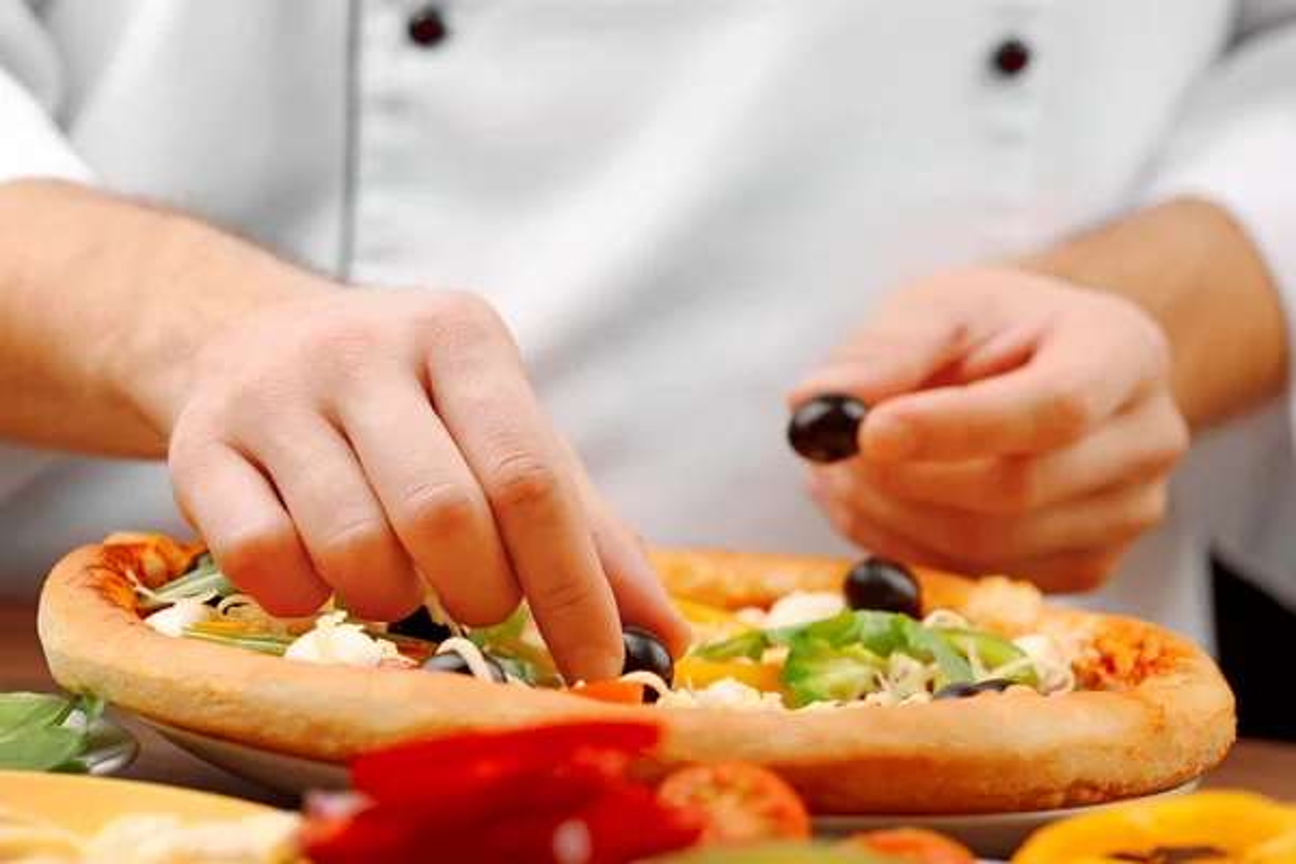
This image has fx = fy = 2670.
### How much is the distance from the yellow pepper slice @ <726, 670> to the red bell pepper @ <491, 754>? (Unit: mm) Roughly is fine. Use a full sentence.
Taking depth into account, the yellow pepper slice @ <726, 670> and the red bell pepper @ <491, 754> are 291 millimetres apart.

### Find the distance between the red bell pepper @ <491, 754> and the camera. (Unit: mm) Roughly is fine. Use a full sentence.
As far as I can tell, the red bell pepper @ <491, 754> is 564 millimetres from the camera.

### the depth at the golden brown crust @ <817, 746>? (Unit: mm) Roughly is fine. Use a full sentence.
The golden brown crust @ <817, 746> is at a depth of 669 millimetres.

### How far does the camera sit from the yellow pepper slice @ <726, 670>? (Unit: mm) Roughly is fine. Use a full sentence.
As far as I can tell, the yellow pepper slice @ <726, 670> is 850 millimetres from the camera.

